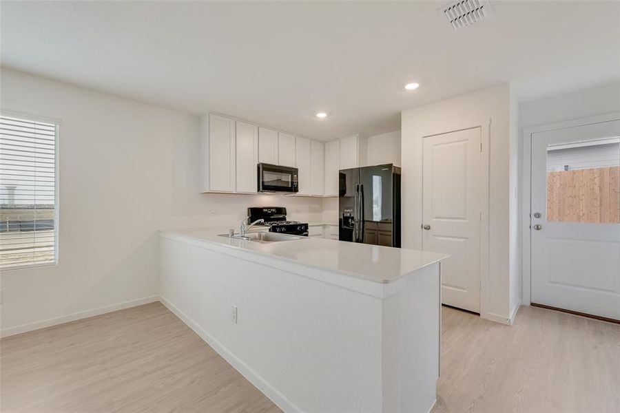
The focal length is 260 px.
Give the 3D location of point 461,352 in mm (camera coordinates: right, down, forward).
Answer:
(1193, 1149, 2059)

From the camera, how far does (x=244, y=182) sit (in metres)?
3.71

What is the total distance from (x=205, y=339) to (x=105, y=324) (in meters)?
1.17

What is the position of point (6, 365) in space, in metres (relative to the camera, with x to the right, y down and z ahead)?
(-2.22, 1.16, 1.91)

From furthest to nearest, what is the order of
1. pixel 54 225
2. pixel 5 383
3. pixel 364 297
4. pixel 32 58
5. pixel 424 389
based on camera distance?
pixel 54 225
pixel 32 58
pixel 5 383
pixel 424 389
pixel 364 297

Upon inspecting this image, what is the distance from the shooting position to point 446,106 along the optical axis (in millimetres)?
2932

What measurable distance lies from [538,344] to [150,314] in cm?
366

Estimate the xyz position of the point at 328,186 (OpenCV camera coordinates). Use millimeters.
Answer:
(351, -363, 4832)

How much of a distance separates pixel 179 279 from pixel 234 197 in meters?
1.51

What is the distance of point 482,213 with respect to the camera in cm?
270

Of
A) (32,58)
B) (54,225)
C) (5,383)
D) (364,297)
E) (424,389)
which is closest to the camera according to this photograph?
(364,297)

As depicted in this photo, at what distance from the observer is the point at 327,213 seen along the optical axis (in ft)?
17.2

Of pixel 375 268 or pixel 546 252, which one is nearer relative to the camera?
pixel 375 268

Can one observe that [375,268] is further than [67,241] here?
No

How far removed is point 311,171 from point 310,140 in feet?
1.82

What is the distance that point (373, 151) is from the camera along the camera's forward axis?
453 centimetres

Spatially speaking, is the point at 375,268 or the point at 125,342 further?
the point at 125,342

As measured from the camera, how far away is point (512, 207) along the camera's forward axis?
2705 mm

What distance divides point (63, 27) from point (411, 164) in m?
3.35

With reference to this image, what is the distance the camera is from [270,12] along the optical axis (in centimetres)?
162

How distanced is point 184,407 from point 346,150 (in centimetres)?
396

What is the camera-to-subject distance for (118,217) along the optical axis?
9.59 ft

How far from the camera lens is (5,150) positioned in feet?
7.63
